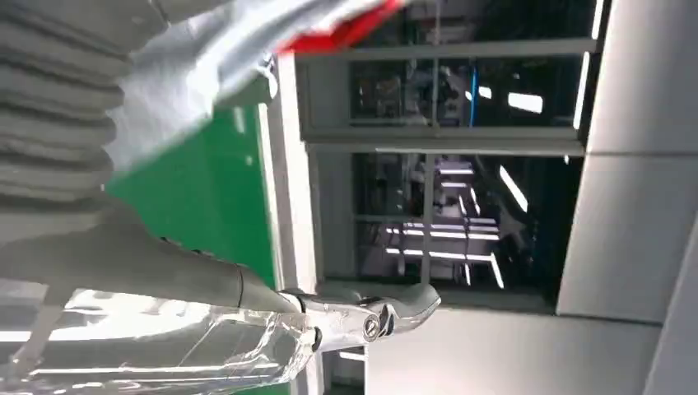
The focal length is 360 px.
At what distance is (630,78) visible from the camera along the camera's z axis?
188.4cm

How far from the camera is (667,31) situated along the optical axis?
5.862ft

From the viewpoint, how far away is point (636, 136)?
1.957 meters

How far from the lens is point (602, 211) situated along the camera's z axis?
2.129m

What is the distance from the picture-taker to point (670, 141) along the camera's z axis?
75.81 inches

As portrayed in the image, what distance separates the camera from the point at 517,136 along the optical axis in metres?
2.204

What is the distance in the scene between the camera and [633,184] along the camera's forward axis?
2.042 metres

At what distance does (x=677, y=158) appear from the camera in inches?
76.87

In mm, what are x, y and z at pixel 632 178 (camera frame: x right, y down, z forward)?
(1623, -127, 2034)

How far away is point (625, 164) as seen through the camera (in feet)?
6.624
